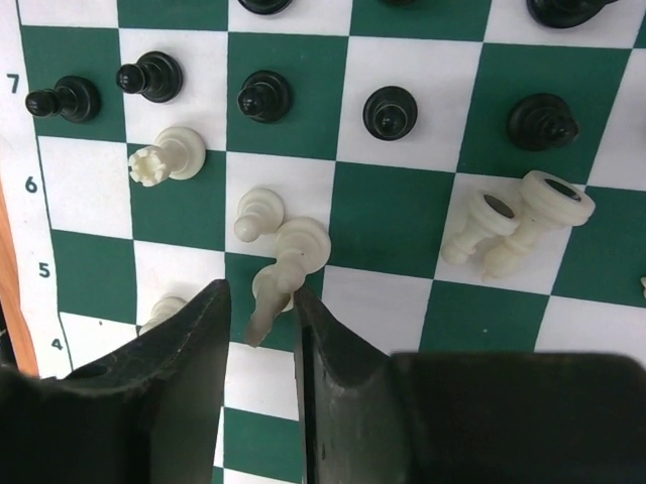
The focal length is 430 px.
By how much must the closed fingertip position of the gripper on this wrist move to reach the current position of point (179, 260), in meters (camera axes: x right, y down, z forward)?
(-0.033, -0.010, 0.013)

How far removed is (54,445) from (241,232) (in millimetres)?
103

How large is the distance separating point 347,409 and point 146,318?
5.69 inches

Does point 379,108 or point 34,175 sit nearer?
point 379,108

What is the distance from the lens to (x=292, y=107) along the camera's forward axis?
0.447 feet

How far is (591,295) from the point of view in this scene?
148 mm

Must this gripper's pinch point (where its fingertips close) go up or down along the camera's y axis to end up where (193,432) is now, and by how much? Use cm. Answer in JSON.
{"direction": "down", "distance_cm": 2.3}

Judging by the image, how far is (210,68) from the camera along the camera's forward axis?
13.4 centimetres

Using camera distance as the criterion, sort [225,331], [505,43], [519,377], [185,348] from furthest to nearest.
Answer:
[225,331], [505,43], [185,348], [519,377]

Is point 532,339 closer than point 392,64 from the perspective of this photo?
No

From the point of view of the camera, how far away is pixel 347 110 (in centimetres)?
13.5

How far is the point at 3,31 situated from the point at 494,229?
173mm

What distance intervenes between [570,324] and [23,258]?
20.9 centimetres

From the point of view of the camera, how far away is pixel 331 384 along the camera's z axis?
62 millimetres

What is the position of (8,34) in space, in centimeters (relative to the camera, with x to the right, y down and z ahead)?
(-10.8, -7.1, 13.7)

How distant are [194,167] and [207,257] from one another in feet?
0.12

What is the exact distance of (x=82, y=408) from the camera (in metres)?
0.04

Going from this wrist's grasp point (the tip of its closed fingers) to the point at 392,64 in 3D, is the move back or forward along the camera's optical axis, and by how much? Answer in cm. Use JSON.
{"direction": "back", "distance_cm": 1.9}

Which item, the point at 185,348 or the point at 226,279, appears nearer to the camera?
the point at 185,348

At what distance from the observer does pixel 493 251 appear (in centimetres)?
13.9

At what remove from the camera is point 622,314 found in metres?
0.15

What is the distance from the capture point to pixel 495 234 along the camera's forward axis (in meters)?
0.13

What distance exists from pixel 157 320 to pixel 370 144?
0.10 m

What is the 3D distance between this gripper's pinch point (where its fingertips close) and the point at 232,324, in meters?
0.03

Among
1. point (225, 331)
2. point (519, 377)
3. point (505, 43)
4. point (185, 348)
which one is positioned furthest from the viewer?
point (225, 331)

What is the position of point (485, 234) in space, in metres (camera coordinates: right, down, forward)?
(0.047, -0.002, 0.133)

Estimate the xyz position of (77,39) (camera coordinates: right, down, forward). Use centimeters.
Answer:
(-8.2, -6.7, 13.5)
